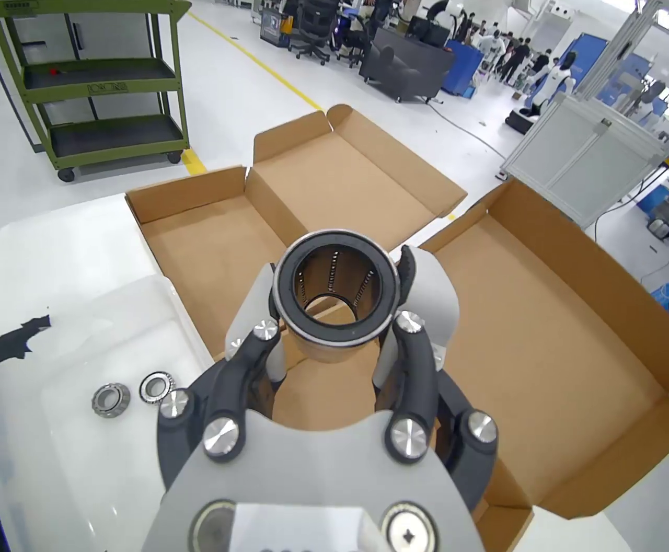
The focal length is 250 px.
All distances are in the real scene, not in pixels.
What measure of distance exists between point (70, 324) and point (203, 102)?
7.003 feet

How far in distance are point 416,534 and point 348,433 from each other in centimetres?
2.2

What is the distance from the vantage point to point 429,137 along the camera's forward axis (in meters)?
2.43

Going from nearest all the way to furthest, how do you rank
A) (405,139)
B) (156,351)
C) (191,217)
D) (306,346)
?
(306,346) < (156,351) < (191,217) < (405,139)

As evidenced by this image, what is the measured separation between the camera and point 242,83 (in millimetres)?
2157

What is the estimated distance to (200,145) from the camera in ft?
4.96

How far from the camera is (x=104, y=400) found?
275 mm

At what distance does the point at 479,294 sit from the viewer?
12.46 inches

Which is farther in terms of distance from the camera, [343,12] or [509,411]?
[343,12]

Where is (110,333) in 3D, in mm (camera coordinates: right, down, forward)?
(-262, 84, 294)

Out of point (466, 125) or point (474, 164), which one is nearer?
point (474, 164)

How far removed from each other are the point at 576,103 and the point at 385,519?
9.037 ft

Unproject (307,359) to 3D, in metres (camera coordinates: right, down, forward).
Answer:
(-0.027, 0.134, 0.353)

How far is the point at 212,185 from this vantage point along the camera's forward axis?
1.513ft

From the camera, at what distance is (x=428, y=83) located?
2.68 m

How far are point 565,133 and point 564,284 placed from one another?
7.942 ft

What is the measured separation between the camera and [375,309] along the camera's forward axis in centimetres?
9.5
